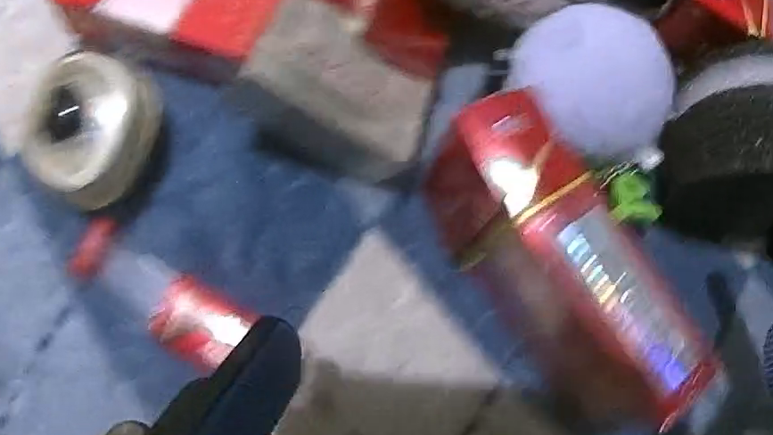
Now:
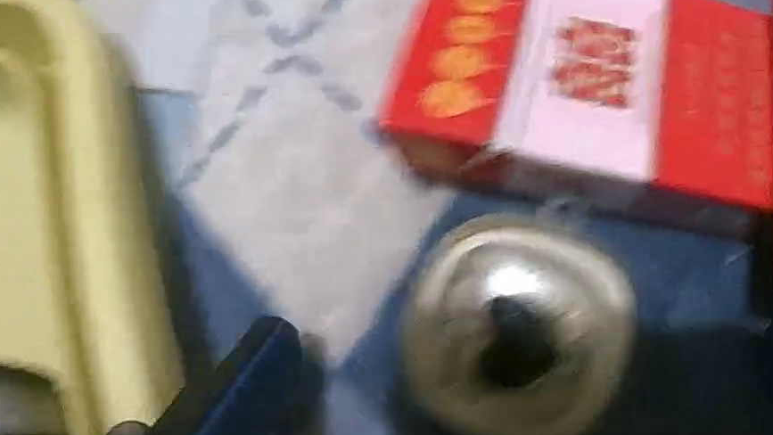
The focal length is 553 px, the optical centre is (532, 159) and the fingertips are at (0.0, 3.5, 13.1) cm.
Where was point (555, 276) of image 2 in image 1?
[92, 78]
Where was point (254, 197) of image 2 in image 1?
out of view
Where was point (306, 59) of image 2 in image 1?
out of view
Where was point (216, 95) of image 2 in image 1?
out of view
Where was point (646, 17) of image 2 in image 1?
out of view
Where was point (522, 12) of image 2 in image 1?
out of view
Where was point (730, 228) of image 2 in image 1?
[234, 79]
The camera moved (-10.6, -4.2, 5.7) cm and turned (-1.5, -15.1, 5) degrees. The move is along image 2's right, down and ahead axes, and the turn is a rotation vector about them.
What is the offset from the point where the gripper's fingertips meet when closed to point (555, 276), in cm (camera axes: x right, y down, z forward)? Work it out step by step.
Same point in image 1: (92, 78)
Lens distortion: too large to triangulate
Estimated depth: about 11.2 cm
Right of the camera = (x - centre x) * depth / focal length = (555 - 532) * 11.2 / 553 = 0.5 cm
Down from the camera = (y - centre y) * depth / focal length = (276 - 159) * 11.2 / 553 = 2.4 cm
From the fingertips = (right, down, depth) - fingertips = (0.5, 2.4, 11.2) - (0.0, 3.5, 13.1) = (0.5, -1.1, -1.9) cm
Between the fingers? maybe
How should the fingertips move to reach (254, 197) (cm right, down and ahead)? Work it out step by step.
Same point in image 1: out of view, so can't triangulate
Estimated depth: about 14.3 cm
Right of the camera: about -7.9 cm
Down from the camera: about 1.1 cm
From the fingertips = (right, down, depth) - fingertips = (-7.9, 1.1, 14.3) - (0.0, 3.5, 13.1) = (-7.9, -2.4, 1.2) cm
Between the fingers? no
